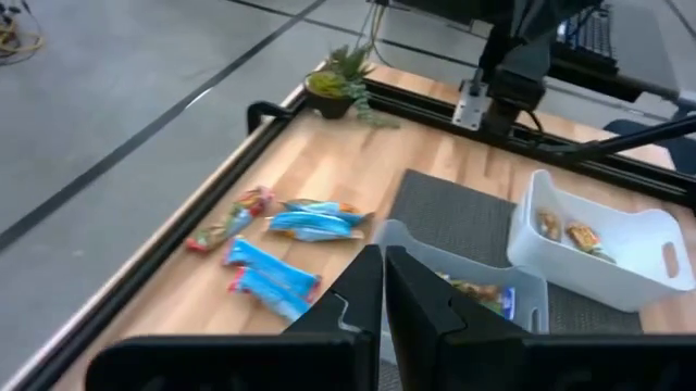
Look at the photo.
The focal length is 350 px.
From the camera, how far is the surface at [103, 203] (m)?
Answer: 1.5
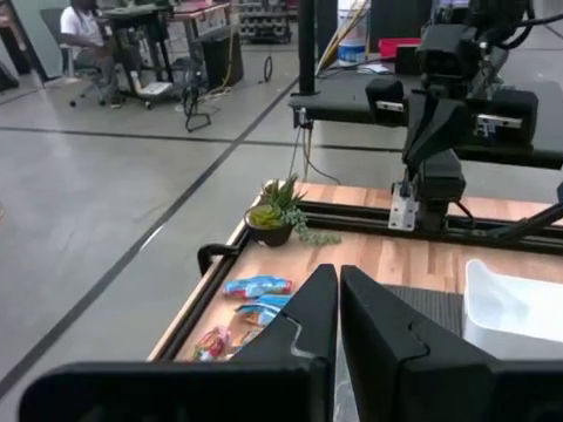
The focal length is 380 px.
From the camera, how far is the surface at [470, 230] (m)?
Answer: 0.7
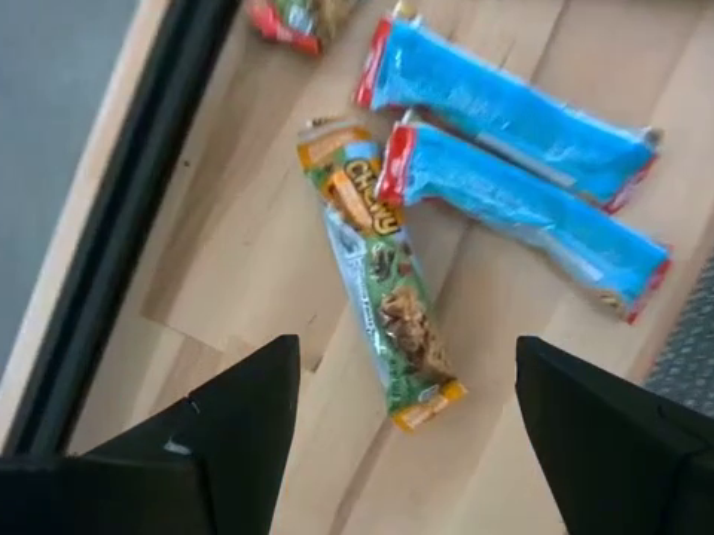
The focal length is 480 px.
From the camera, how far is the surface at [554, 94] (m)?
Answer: 0.2
